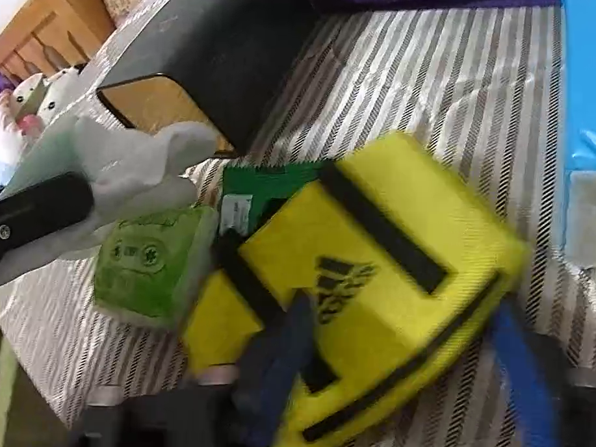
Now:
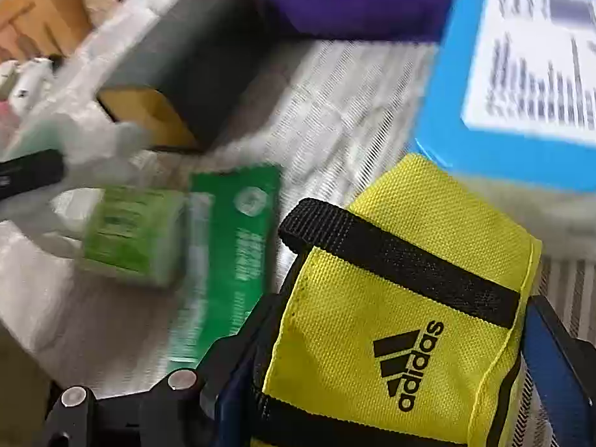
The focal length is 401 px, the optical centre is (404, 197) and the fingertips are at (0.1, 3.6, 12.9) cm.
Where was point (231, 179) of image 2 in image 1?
[276, 183]
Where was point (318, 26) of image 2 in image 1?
out of view
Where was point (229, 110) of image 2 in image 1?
[269, 98]
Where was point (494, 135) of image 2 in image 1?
out of view
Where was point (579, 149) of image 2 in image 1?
out of view
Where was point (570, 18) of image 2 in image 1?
out of view
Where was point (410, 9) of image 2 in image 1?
out of view
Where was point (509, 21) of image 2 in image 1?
out of view
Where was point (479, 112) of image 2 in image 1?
out of view
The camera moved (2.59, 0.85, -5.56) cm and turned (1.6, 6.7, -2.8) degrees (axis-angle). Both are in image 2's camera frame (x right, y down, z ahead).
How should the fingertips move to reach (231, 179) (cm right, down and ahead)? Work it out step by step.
In image 1: (276, 183)
Lens distortion: small
With the camera's turn undone = (276, 183) rotated by (-1.6, -6.7, 2.8) degrees = (223, 186)
Disparity in x = 223 - 231 = -8 px, too small to triangulate
Estimated depth ~ 21.3 cm
Right of the camera ~ -9.8 cm
Down from the camera ~ -1.0 cm
Offset = (right, down, depth) - fingertips = (-9.8, -1.0, 21.3) - (0.1, 3.6, 12.9) = (-9.9, -4.6, 8.4) cm
If I closed now, would that point be between the fingertips? no
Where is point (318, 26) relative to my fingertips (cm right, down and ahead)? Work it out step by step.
In image 1: out of view, so can't triangulate
Estimated depth ~ 26.7 cm
Right of the camera ~ -6.2 cm
Down from the camera ~ -12.4 cm
Offset = (right, down, depth) - fingertips = (-6.2, -12.4, 26.7) - (0.1, 3.6, 12.9) = (-6.3, -16.0, 13.8) cm
If I closed now, would that point be between the fingertips? no
